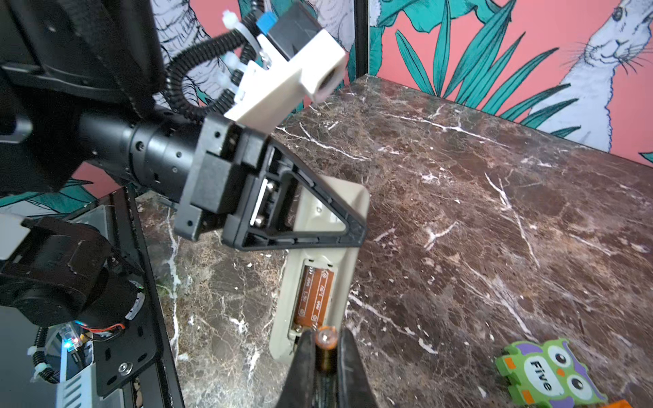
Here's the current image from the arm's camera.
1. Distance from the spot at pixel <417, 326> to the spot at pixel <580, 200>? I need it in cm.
32.0
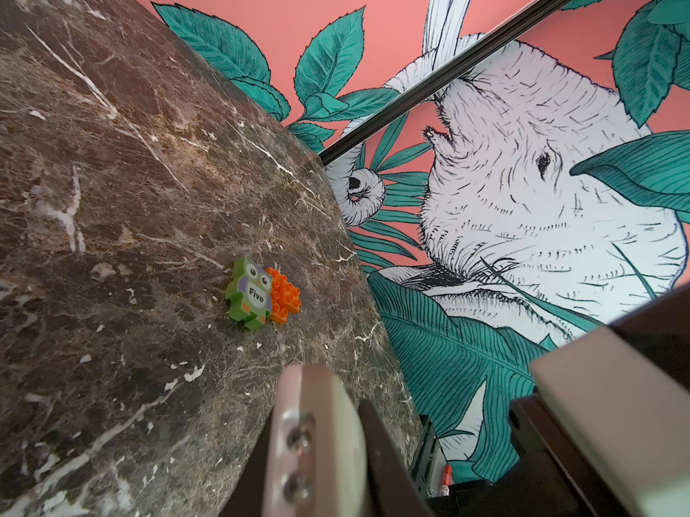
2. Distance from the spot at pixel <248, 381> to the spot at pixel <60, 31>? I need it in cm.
35.2
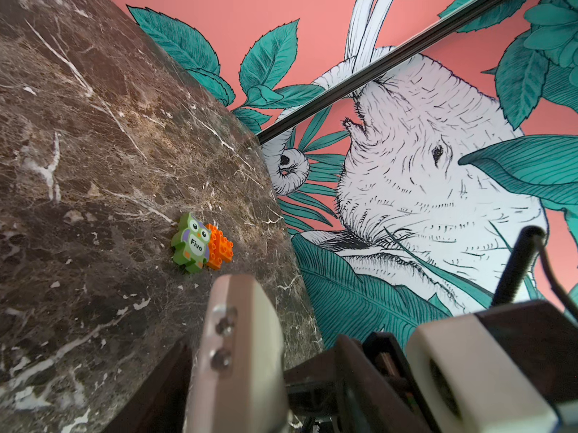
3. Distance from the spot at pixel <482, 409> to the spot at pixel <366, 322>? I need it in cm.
72.0
